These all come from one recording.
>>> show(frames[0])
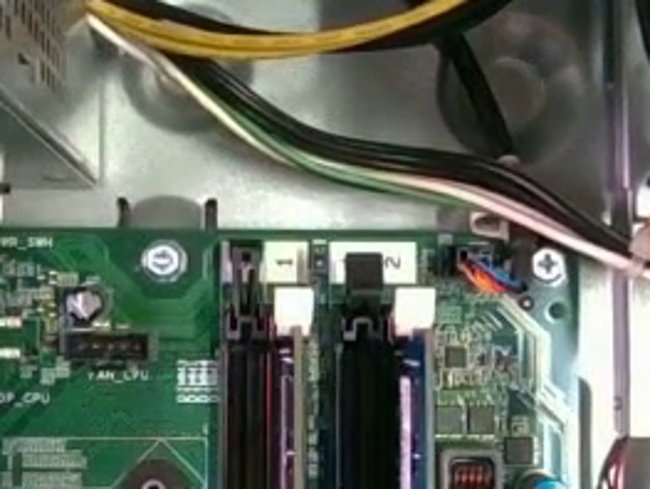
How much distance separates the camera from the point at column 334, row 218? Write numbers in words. One hundred ninety-six millimetres.
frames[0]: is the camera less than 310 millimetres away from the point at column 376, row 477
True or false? True.
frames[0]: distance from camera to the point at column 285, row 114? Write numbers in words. One hundred eighty-two millimetres.
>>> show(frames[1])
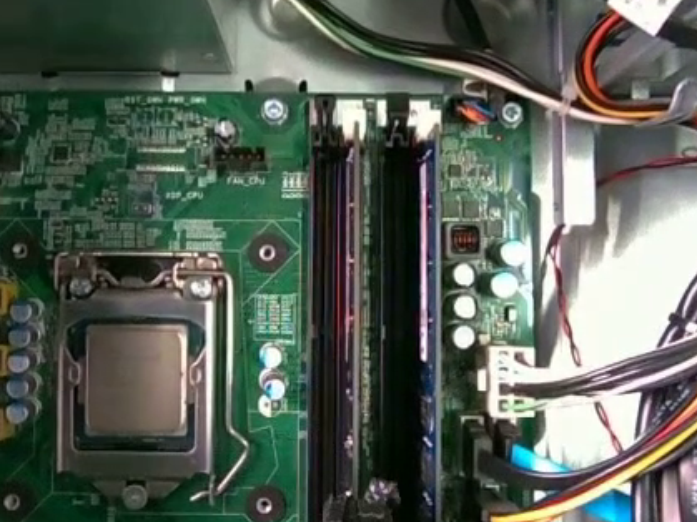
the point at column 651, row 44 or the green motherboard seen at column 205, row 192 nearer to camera The point at column 651, row 44.
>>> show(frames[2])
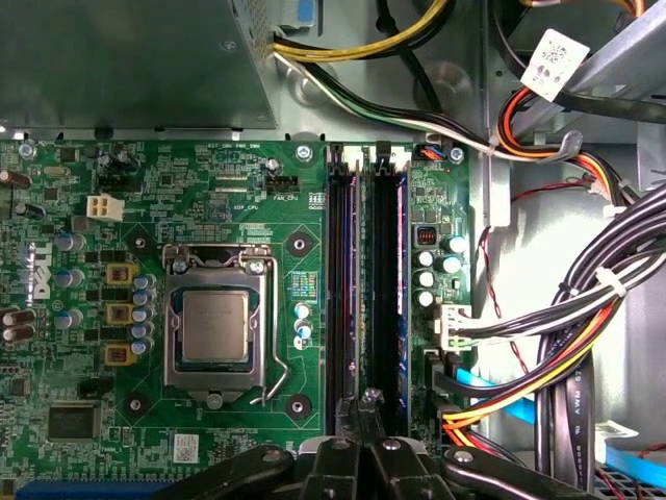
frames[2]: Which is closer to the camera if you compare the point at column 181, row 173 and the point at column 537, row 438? The point at column 537, row 438.
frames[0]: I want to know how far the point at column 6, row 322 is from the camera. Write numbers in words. One hundred eighty-one millimetres.
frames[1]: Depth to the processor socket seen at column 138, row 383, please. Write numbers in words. One hundred eighty-nine millimetres.
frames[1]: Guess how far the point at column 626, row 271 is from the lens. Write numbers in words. Two hundred twenty-one millimetres.
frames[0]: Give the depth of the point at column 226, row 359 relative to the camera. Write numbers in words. One hundred eighty-three millimetres.
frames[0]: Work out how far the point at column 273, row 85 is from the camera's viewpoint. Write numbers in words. One hundred ninety-nine millimetres.
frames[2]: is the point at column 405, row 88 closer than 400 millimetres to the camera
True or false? True.
